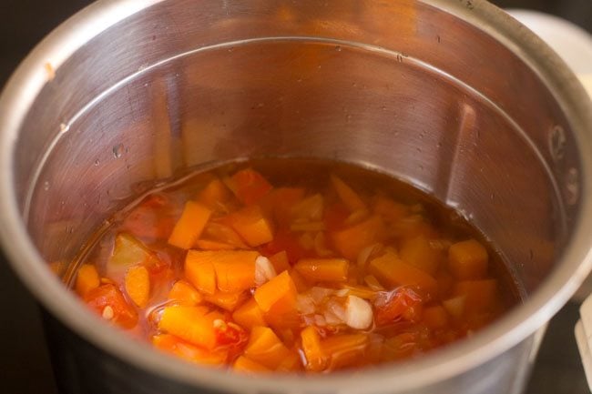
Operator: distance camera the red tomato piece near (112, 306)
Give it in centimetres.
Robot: 39.4 centimeters.
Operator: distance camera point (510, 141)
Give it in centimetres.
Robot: 39.7 centimeters.
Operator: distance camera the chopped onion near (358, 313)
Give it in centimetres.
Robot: 39.4 centimeters.
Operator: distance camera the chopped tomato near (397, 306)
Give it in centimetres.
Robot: 39.9 centimeters.
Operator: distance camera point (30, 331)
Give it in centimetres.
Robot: 43.2 centimeters.
